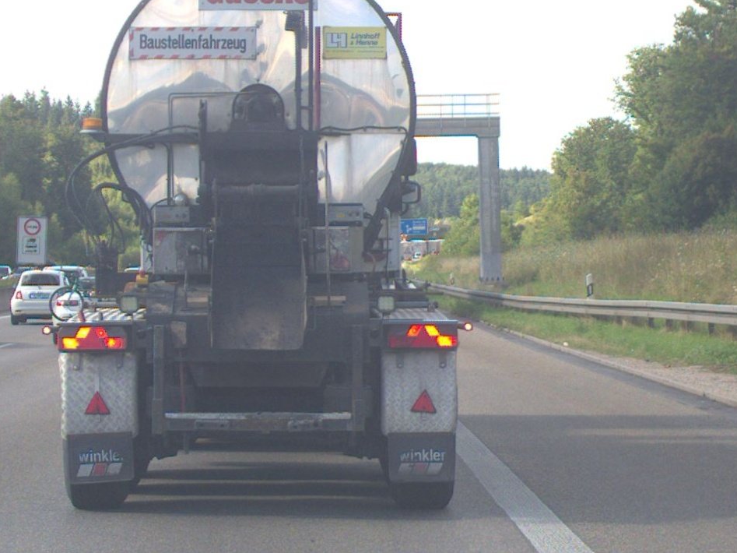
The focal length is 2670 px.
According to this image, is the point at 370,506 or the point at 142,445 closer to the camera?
the point at 142,445

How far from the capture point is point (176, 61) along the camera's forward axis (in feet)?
54.1

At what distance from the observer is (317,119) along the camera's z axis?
16598 mm

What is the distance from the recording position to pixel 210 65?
16635mm

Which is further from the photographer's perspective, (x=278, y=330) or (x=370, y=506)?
(x=370, y=506)

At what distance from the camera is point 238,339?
16.0 meters

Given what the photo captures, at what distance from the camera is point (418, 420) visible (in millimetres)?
15971

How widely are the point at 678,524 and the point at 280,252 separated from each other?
295 cm

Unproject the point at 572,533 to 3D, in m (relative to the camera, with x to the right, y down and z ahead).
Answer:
(1.18, 1.47, 15.40)

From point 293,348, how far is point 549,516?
6.37ft

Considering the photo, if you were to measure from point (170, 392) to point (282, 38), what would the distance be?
233cm

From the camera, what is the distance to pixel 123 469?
1595 cm

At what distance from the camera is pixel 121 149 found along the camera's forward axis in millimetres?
16187

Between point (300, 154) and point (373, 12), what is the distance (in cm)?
99

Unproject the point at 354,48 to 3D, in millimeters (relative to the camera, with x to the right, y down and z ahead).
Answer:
(-86, -1406, 16627)

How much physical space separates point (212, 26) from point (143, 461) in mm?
2749

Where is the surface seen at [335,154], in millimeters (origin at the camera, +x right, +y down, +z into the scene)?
(-205, -750, 16581)

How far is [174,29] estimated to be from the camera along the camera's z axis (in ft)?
54.3

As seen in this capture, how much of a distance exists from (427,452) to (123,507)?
1906 mm

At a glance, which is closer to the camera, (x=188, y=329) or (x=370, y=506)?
(x=188, y=329)

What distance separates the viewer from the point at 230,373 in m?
16.1
